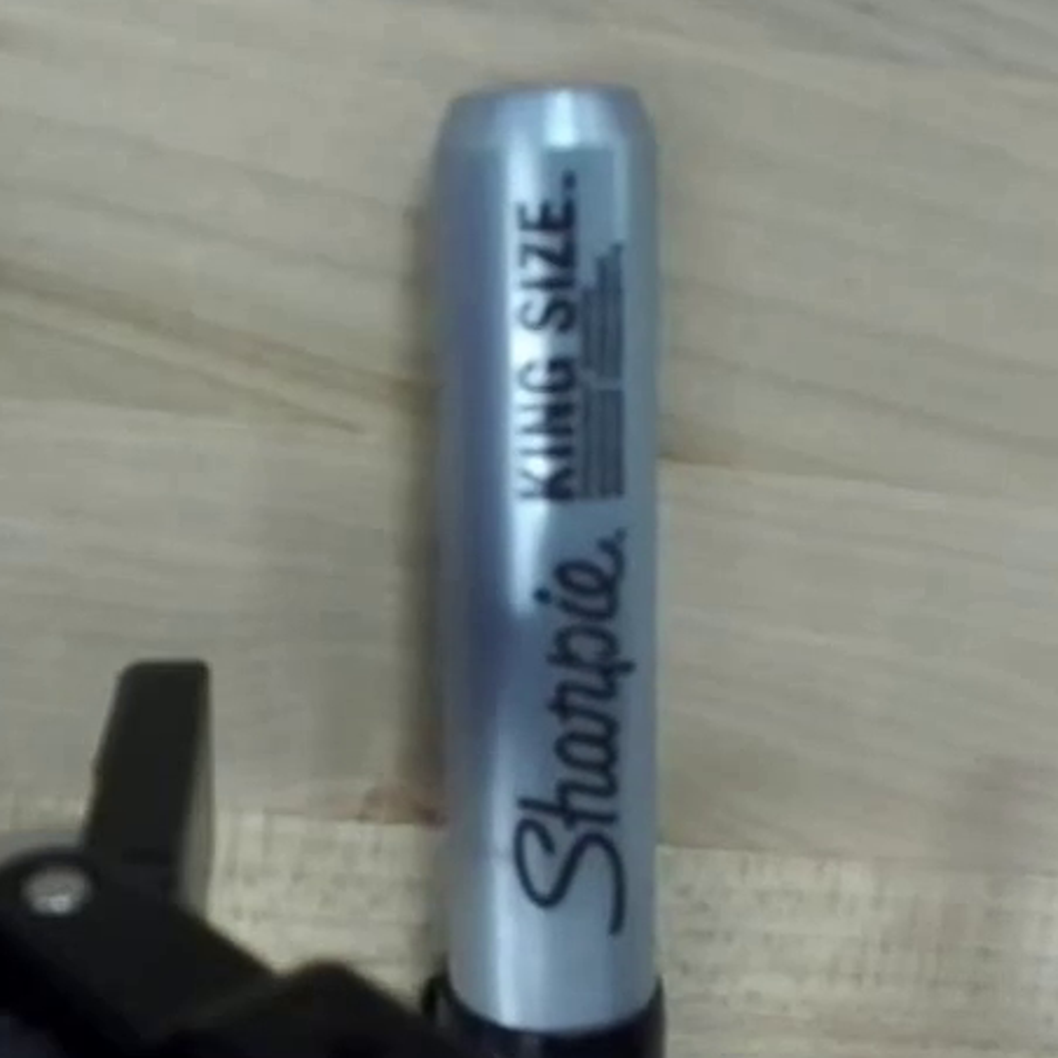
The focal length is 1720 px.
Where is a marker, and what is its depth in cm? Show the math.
Position in the image: (553, 525)
Edges: (434, 595), (656, 595)
Apparent size = 656 - 434 = 222 px
Physical size ≈ 2.2 cm
Distance from the camera = focal length · physical size / apparent size = 1720 · 2.2 / 222 = 17.0 cm
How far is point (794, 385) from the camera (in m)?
0.178
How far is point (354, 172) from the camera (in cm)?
17.0
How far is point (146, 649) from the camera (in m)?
0.180
